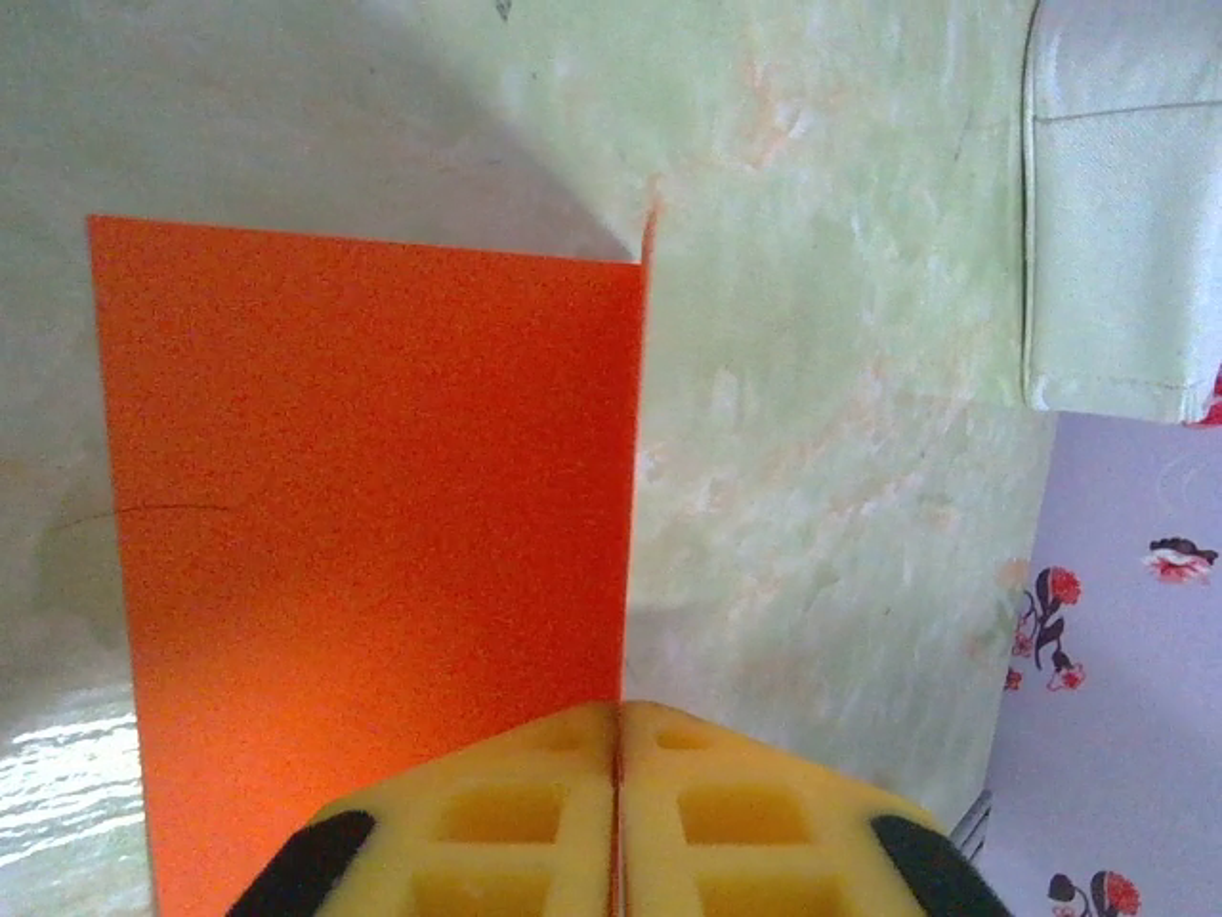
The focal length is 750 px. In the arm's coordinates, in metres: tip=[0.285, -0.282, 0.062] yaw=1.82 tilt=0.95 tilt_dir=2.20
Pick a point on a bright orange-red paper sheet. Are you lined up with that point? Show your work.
Bright orange-red paper sheet: at (371, 438)
Spot straight below the gripper: (399, 601)
Error right in the image: about -0.003 m
Error up in the image: about 0.028 m
Image right, in the arm's axes = (cos(yaw), sin(yaw)) = (cos(1.82), sin(1.82)) = (-0.247, 0.969)
Image up, in the arm's axes = (-sin(yaw), cos(yaw)) = (-0.969, -0.247)
Move = error right * image right + error up * image up = -0.003 * (-0.247, 0.969) + 0.028 * (-0.969, -0.247) = (-0.026, -0.010) m
Target = tip + move = (0.285, -0.282) + (-0.026, -0.010) = (0.259, -0.292) m
Distance to move = sqrt((-0.026)^2 + (-0.010)^2) = 0.028 m
Lined up (within 0.02 m)? 0.028 >= 0.02, so no
